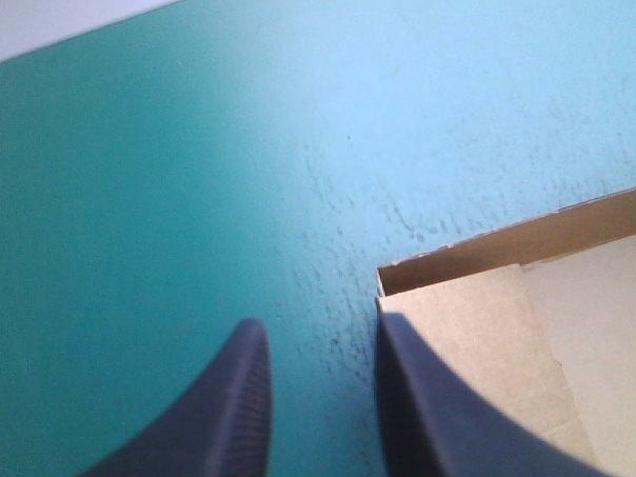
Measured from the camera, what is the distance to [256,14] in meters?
0.439

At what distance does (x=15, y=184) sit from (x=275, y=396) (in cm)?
27.3

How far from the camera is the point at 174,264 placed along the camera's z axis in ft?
1.313

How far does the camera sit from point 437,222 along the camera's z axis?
1.263ft

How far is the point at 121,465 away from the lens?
66 millimetres

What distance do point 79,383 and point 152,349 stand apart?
0.192ft

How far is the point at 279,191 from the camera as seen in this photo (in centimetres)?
40.4

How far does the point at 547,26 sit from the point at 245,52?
24.3 cm

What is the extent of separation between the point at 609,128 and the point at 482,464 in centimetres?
39.3

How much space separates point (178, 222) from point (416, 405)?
0.351 m

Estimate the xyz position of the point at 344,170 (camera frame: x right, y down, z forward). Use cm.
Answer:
(2.1, -5.3, 40.2)

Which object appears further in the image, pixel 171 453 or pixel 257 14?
pixel 257 14

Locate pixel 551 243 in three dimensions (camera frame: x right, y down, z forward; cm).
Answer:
(14.8, 0.3, 33.4)

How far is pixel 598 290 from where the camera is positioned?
36.1 centimetres

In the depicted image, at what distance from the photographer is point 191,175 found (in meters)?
0.414

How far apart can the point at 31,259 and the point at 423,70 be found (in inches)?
13.57

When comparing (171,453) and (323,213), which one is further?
(323,213)

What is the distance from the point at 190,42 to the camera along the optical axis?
0.439 meters

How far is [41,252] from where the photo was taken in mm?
413

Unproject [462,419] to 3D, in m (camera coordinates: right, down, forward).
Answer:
(0.021, 0.026, 0.076)
